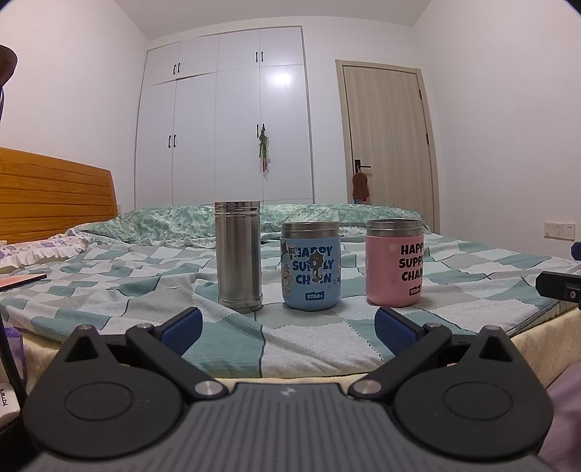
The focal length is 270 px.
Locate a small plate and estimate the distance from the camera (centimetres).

There isn't a small plate in this view.

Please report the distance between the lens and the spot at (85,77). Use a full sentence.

Measured from the camera, the spot at (85,77) is 134cm away.

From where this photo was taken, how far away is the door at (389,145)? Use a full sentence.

The door at (389,145) lies at roughly 227cm from the camera.

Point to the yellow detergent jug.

I don't see any yellow detergent jug in this image.

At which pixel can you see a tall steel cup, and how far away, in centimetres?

(238,255), 34cm

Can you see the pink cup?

Yes

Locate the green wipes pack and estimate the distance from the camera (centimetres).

I can't see the green wipes pack here.

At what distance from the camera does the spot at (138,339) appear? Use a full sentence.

Judging by eye, the spot at (138,339) is 8cm from the camera.

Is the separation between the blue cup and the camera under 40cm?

Yes

